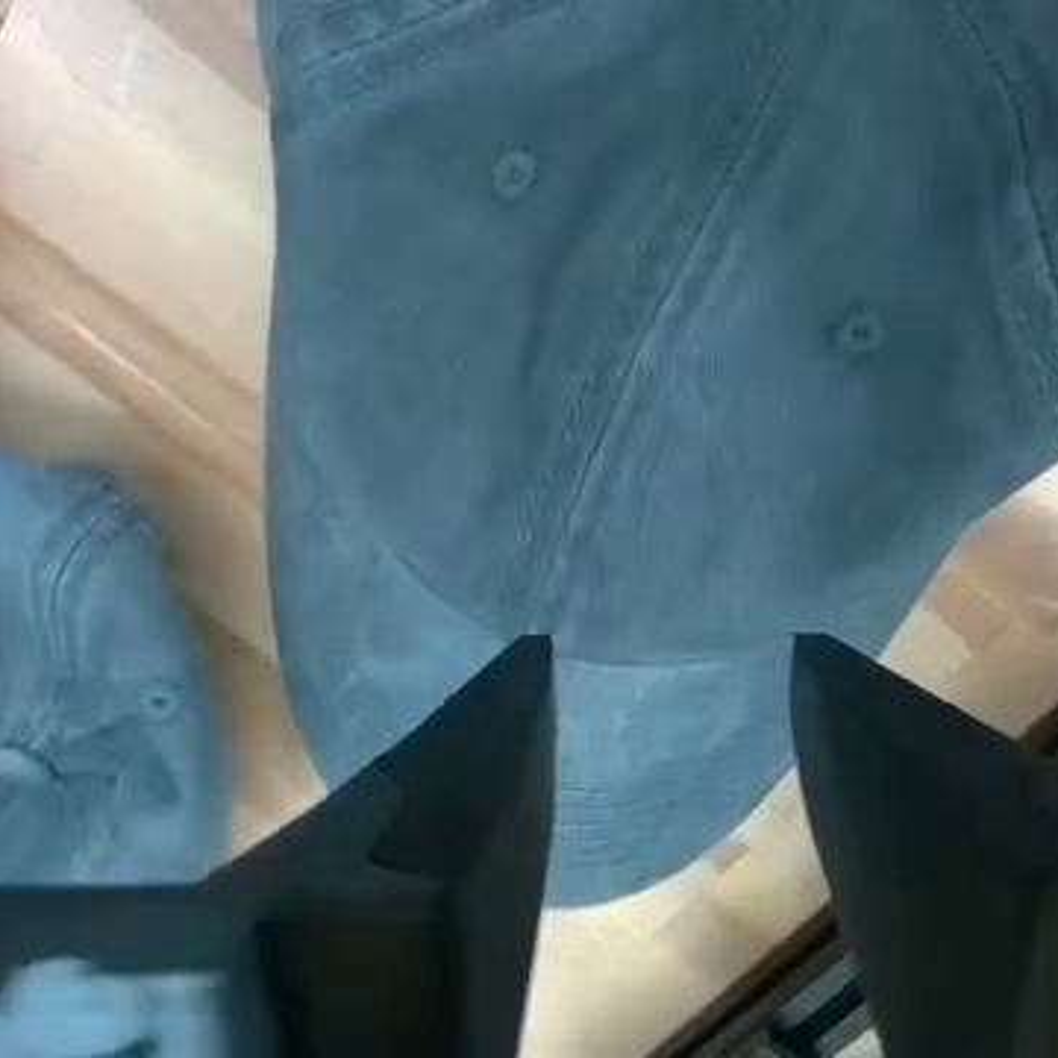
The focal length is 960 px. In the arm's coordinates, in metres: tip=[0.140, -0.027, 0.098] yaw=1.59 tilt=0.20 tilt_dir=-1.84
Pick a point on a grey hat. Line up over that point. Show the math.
Grey hat: pixel (742, 265)
Where the gripper would land: (728, 543)
Offset right in the image ≈ 0.001 m
Offset up in the image ≈ 0.043 m
Image right, in the arm's axes = (cos(yaw), sin(yaw)) = (cos(1.59), sin(1.59)) = (-0.019, 1.000)
Image up, in the arm's axes = (-sin(yaw), cos(yaw)) = (-1.000, -0.019)
Move = offset right × image right + offset up × image up = 0.001 × (-0.019, 1.000) + 0.043 × (-1.000, -0.019) = (-0.043, 0.000) m
New position = tip + move = (0.140, -0.027) + (-0.043, 0.000) = (0.097, -0.027) m
Distance to move = √((-0.043)² + 0.000²) = 0.043 m
Lined up before the move (within 0.02 m)? 0.043 ≥ 0.02, so no
